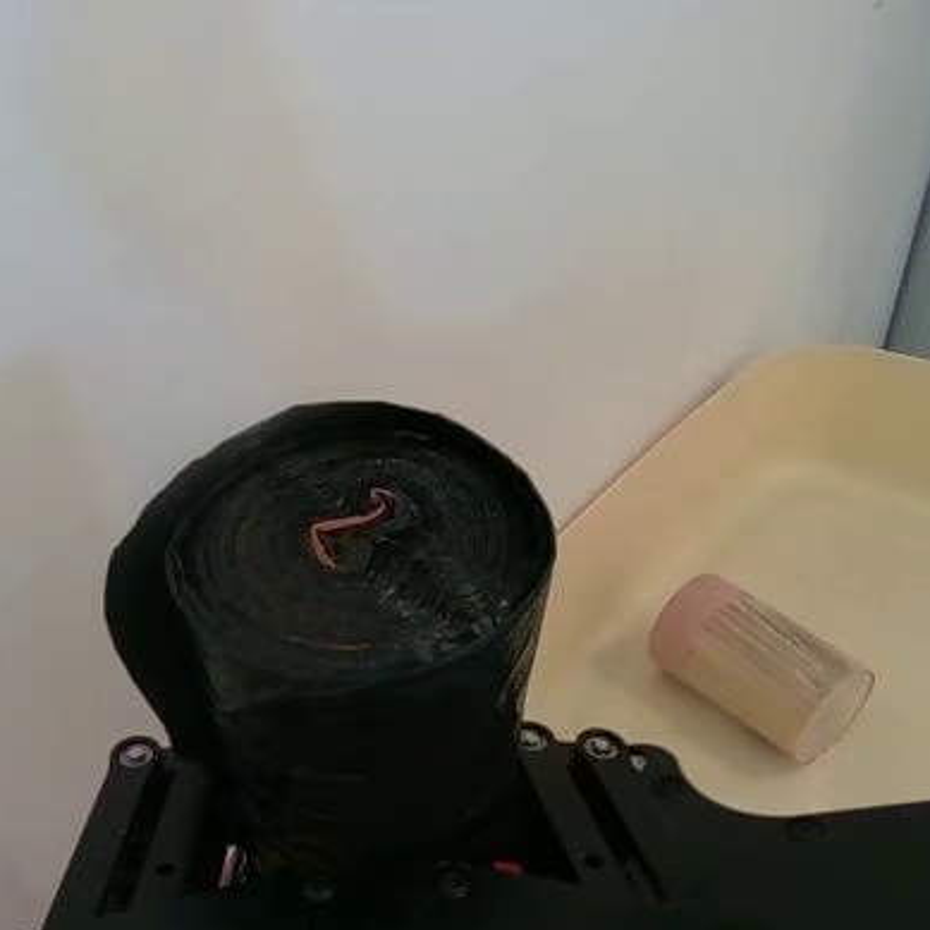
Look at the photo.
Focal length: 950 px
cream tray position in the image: column 912, row 457
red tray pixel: Red tray not found
